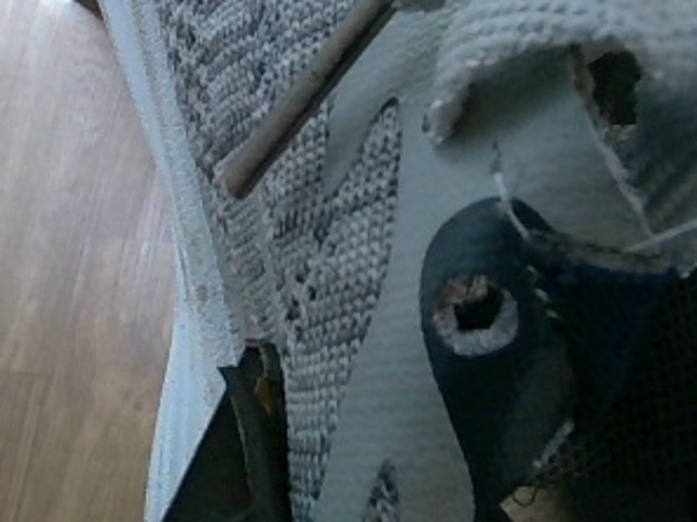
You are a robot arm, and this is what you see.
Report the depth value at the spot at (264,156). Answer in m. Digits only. 0.080
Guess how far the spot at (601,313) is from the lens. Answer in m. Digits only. 0.067
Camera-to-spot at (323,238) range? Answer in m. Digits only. 0.075
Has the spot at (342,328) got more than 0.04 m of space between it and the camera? Yes
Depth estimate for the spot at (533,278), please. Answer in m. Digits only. 0.065
